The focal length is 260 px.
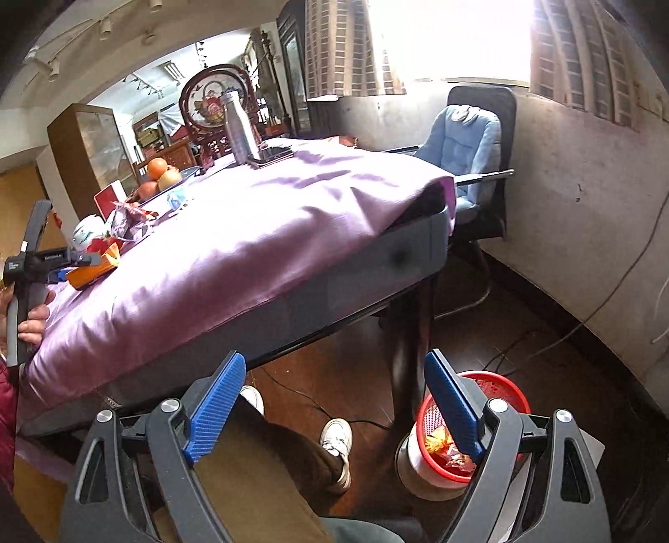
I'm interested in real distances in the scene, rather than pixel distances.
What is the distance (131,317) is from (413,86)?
4.787 feet

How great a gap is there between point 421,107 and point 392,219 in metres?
1.244

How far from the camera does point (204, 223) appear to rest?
284 mm

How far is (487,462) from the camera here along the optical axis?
1.90 inches

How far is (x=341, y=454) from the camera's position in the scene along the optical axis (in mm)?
651

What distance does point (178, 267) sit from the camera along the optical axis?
0.197 meters

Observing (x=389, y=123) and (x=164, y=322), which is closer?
(x=164, y=322)

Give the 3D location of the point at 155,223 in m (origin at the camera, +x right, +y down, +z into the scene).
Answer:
(-0.348, -0.117, 0.397)

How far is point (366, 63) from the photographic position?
0.883 metres

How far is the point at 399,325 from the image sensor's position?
1.395 ft

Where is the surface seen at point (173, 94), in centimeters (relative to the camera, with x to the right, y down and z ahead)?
(-292.3, -339.9, 295.8)

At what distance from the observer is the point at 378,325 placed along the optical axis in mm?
1105

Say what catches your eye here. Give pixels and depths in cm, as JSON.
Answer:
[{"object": "red bin", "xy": [498, 389], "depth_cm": 40.9}]

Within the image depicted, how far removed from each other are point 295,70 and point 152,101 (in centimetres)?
345.6

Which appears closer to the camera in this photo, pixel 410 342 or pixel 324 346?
pixel 410 342

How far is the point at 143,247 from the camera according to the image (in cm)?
29.3

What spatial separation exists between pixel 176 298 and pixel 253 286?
0.230ft

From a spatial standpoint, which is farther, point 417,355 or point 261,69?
point 261,69
